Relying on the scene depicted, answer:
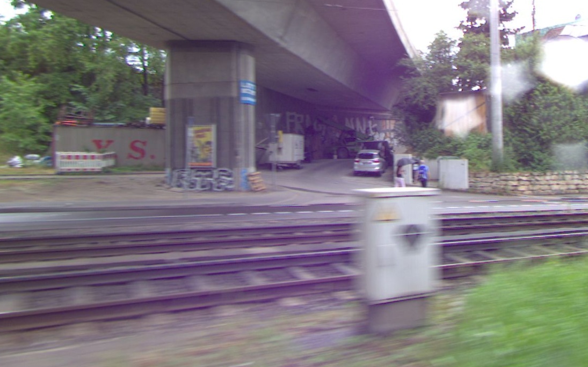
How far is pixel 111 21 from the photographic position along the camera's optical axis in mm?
21999

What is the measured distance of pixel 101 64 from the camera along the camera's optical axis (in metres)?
42.4

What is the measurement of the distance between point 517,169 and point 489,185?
171 cm

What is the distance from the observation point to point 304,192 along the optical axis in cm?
2282

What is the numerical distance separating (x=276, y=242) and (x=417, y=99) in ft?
85.7

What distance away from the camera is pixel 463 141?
29.2 metres

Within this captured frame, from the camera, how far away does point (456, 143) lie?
31.7 m

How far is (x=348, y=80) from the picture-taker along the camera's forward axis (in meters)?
39.1

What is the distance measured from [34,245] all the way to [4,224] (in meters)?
3.35

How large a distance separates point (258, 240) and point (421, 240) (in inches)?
202

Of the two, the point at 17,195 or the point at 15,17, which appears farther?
the point at 15,17

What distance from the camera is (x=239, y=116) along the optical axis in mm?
23963

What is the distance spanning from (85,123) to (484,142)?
24.1m

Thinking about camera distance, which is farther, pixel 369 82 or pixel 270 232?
pixel 369 82

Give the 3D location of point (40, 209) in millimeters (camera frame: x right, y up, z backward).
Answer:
(-6997, -672, -15838)

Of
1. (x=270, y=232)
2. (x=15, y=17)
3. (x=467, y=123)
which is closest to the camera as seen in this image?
(x=270, y=232)

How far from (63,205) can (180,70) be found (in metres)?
9.36

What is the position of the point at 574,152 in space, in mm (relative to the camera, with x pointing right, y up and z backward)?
(16091, 1671, -28543)

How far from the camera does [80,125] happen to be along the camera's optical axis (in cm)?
3398

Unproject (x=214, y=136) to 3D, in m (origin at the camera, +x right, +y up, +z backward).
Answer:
(-3.46, 2.03, -24.06)

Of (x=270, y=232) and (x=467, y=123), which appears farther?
(x=467, y=123)

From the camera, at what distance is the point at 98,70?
152 ft

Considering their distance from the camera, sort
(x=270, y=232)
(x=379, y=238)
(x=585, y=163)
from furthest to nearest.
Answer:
(x=585, y=163) > (x=270, y=232) > (x=379, y=238)
